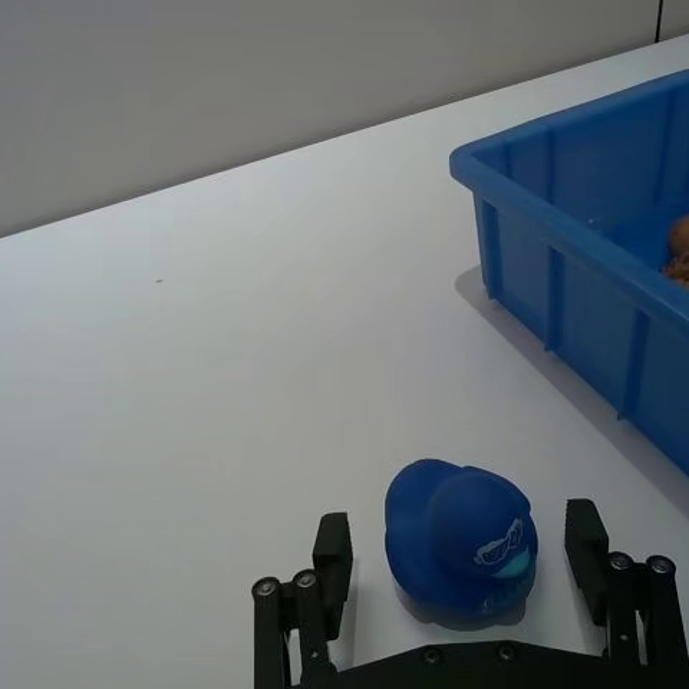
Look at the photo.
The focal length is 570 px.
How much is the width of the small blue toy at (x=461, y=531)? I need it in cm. 4.2 cm.
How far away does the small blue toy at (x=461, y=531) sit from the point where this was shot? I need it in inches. 5.5 in.
